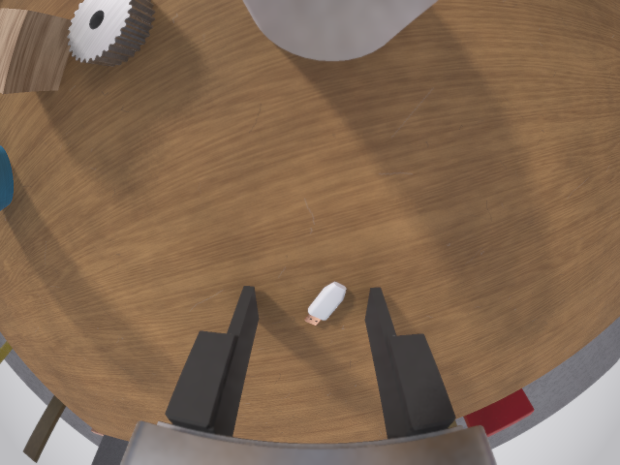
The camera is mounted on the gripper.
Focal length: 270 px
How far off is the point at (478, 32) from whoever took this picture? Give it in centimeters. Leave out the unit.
8.4
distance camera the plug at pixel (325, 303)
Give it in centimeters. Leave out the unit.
13.7
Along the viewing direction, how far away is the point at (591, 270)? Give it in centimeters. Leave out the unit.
14.7
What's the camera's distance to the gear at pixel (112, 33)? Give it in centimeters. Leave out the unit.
6.6
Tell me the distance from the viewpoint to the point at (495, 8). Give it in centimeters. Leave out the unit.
7.7
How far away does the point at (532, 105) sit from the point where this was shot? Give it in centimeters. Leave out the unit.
9.7
